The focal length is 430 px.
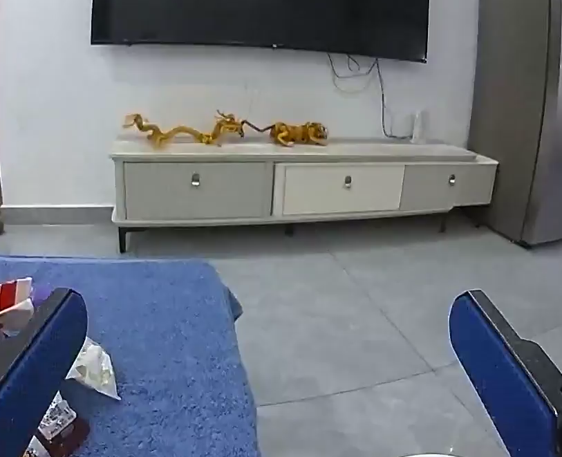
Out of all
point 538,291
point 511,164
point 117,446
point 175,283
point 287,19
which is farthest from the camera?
point 511,164

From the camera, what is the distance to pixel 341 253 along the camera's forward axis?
5.938 ft

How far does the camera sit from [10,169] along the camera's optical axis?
1682mm

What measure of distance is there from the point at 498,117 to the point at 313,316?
1450mm

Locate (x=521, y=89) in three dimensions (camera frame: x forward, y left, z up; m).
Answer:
(1.766, -1.183, 0.636)

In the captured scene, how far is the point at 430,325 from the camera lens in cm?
132.4

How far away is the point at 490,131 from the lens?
2.027 m

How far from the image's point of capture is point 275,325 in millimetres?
1301

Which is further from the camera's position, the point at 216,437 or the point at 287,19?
the point at 287,19

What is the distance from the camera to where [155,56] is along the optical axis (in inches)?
64.80

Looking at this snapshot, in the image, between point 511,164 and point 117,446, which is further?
point 511,164

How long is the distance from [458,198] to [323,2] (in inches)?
44.59

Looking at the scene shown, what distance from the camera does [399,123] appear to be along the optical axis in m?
2.059

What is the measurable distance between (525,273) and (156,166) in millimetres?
1614

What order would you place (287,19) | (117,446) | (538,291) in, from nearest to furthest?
(117,446)
(538,291)
(287,19)

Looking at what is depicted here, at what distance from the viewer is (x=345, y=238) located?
6.384 ft

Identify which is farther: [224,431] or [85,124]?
[85,124]

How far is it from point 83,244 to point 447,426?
1.510 metres

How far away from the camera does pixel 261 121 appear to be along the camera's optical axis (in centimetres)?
187.6

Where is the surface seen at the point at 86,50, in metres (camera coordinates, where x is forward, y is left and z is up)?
(1.563, 0.828, 0.736)

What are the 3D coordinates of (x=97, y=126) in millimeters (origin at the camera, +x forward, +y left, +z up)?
(1704, 803, 430)

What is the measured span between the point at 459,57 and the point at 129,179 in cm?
176.3

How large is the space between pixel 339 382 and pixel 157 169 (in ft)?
3.284
